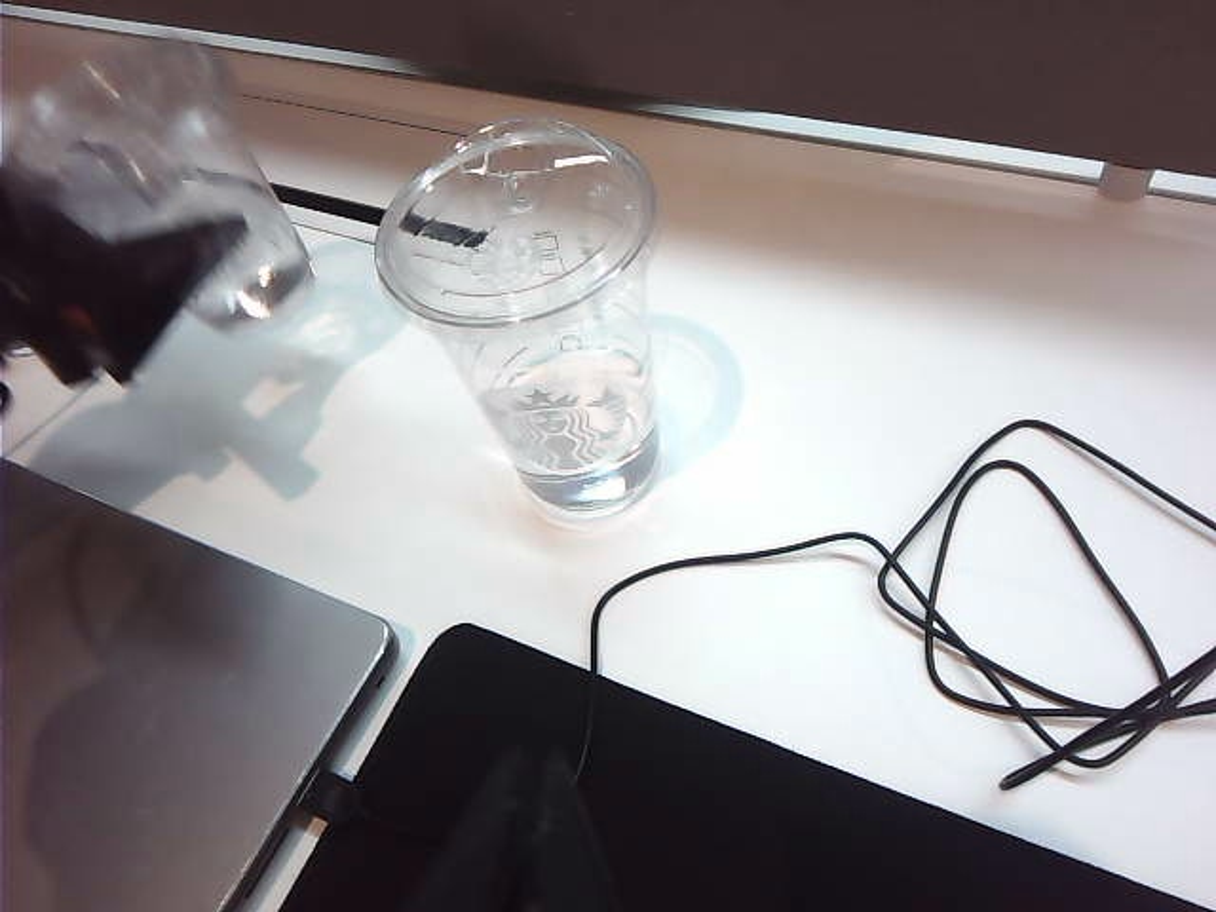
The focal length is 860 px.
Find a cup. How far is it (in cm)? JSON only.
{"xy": [513, 246], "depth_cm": 28.7}
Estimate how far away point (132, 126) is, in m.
0.346
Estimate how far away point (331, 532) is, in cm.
40.8
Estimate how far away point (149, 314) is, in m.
0.354
